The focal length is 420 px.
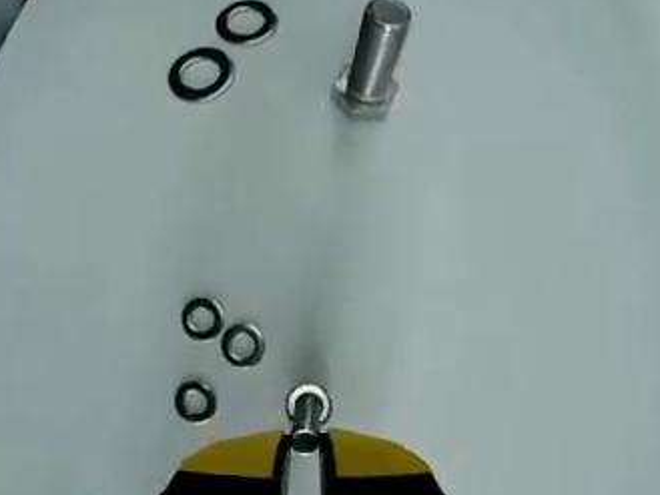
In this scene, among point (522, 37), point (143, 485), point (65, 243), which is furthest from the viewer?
point (522, 37)

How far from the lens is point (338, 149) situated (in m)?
0.20

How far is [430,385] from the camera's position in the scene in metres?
0.18

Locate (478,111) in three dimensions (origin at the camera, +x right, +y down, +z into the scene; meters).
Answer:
(0.083, -0.075, 0.217)

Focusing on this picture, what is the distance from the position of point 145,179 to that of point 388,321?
0.13 metres

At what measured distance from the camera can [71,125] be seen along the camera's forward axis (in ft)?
0.64

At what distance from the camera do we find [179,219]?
189mm

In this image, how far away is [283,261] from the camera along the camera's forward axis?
7.45 inches

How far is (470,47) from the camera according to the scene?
8.94 inches

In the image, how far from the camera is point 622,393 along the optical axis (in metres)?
0.19

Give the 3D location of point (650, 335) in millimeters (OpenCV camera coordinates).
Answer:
(196, 53, 199)

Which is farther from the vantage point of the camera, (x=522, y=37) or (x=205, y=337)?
(x=522, y=37)

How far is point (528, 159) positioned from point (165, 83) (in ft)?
0.66

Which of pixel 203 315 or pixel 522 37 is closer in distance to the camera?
pixel 203 315

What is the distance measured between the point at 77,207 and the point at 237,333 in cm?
10.4

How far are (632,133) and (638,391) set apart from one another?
0.17m

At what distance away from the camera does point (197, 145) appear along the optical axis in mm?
198

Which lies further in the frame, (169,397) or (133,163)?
(133,163)

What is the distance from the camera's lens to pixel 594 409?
0.19m

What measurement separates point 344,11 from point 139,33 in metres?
0.12

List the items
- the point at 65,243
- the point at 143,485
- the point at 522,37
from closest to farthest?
the point at 143,485 < the point at 65,243 < the point at 522,37

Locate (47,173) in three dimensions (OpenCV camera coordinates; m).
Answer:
(-0.150, -0.040, 0.188)
